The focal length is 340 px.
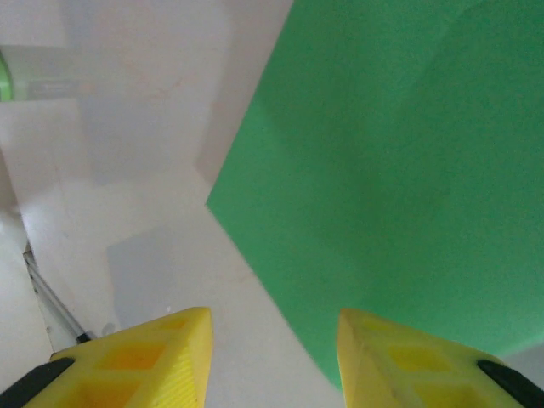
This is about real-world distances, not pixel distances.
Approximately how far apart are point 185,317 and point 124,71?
0.442 ft

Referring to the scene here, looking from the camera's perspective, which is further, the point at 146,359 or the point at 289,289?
the point at 289,289

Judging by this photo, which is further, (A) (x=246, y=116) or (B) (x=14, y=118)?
(B) (x=14, y=118)

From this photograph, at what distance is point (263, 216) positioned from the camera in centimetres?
12.7

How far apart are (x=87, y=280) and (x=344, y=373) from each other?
0.314m

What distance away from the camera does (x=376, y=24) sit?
80mm

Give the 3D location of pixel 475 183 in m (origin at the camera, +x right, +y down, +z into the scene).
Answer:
(0.047, -0.005, 0.076)

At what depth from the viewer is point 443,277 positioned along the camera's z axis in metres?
0.087

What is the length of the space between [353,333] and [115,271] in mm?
236

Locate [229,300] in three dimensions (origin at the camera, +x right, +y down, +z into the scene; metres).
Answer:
(-0.020, 0.047, 0.162)

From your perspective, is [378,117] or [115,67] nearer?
[378,117]

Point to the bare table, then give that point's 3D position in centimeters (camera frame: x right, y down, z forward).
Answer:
(136, 212), at (-8.2, 0.5, 20.4)

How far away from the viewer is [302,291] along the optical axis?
0.410 ft

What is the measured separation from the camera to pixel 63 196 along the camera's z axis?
29.9cm

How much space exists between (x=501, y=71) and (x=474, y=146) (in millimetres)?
16

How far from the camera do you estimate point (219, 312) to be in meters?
0.172

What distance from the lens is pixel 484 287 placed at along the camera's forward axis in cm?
8.1

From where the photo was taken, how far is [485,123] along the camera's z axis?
0.234 ft
